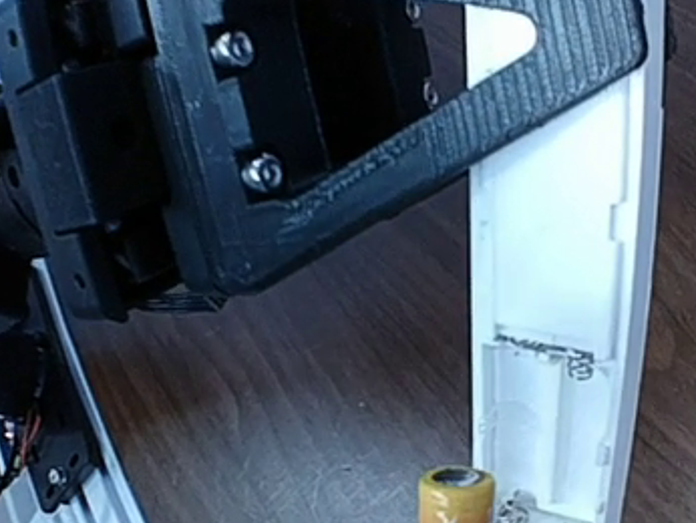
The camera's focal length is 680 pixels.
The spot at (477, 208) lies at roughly 11 cm from the camera.
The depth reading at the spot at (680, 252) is 26 cm.
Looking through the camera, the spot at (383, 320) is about 32 cm away.
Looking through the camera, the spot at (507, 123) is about 10 cm away.
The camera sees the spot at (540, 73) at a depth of 9 cm.
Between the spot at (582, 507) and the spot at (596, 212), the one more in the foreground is the spot at (596, 212).
